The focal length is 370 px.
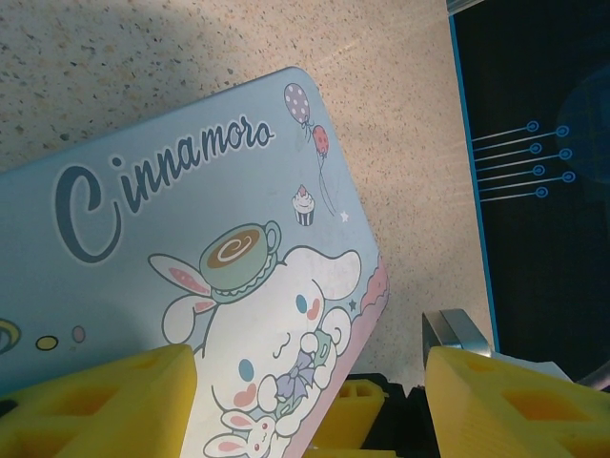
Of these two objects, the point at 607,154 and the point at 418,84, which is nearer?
the point at 418,84

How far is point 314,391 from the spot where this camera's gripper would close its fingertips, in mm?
63

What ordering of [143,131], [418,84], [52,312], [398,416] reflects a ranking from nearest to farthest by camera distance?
[52,312] → [143,131] → [398,416] → [418,84]

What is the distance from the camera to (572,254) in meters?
0.59

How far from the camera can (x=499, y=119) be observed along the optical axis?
0.64m

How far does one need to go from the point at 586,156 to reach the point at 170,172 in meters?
0.67

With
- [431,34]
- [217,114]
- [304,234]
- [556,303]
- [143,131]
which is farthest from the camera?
[556,303]

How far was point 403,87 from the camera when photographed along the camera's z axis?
1.434 feet

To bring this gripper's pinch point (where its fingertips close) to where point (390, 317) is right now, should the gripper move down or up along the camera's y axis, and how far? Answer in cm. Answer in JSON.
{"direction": "down", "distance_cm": 5.0}

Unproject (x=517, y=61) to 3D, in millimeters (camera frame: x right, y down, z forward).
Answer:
(356, -280, 616)

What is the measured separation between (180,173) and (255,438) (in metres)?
0.09

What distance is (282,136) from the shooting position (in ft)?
0.49

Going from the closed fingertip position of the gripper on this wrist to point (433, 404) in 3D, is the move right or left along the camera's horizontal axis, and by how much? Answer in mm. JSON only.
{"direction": "right", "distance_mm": 30}

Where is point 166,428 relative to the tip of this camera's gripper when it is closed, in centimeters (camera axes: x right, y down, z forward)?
(-3.0, 0.8, -1.6)

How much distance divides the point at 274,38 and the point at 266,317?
8.49 inches

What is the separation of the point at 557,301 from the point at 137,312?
0.70 m

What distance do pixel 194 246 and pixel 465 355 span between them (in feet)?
0.26

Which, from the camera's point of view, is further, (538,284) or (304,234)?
(538,284)

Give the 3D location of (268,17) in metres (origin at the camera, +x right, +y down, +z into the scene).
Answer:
(-0.026, -0.150, 0.263)

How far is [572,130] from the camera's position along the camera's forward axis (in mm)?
578

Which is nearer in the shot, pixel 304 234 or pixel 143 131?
pixel 143 131

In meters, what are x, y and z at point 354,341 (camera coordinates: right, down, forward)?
(0.023, 0.052, 0.171)

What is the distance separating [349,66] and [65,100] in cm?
25.5

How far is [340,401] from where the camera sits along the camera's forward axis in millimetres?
222

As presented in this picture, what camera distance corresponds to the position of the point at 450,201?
0.52 m

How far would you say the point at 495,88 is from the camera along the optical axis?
2.102 feet

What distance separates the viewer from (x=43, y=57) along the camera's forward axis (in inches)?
5.99
